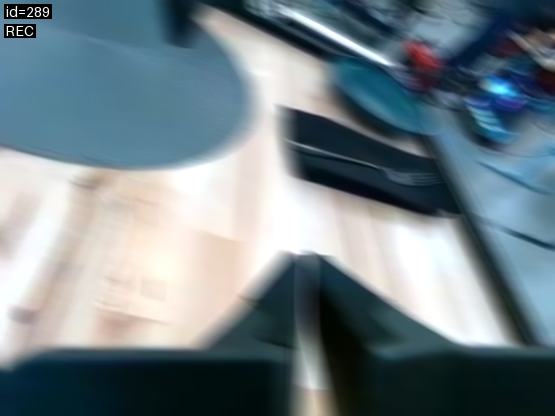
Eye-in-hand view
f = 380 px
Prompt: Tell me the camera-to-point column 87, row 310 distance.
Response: About 22.3 cm

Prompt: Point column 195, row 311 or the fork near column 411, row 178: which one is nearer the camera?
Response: Point column 195, row 311

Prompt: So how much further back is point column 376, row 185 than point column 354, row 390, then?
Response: About 38.0 cm

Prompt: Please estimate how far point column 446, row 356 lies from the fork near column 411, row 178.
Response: About 49.1 cm

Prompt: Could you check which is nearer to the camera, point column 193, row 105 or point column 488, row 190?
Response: Point column 193, row 105

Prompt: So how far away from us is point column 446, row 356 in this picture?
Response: About 3.9 cm

